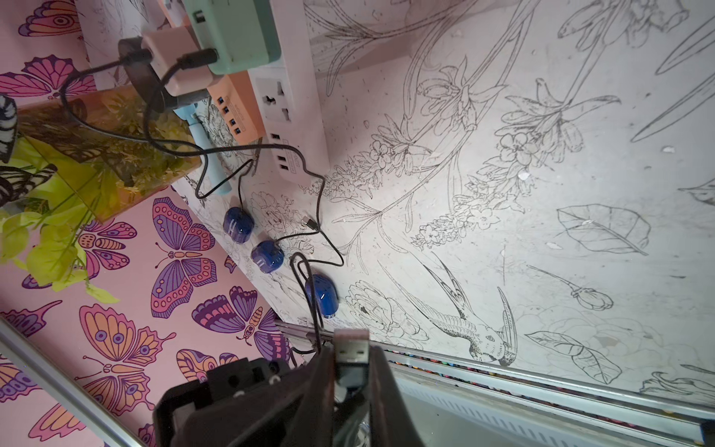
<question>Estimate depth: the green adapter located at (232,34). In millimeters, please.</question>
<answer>Around 152 mm.</answer>
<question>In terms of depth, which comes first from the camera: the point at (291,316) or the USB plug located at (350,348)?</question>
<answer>The USB plug located at (350,348) is in front.</answer>
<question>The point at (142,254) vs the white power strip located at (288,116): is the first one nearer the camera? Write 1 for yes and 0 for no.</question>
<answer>0</answer>
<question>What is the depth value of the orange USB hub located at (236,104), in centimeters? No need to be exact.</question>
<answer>25 cm or so.</answer>
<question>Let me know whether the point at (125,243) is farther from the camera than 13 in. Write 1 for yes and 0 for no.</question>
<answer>1</answer>
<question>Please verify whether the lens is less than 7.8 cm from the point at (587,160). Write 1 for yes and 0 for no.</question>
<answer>0</answer>
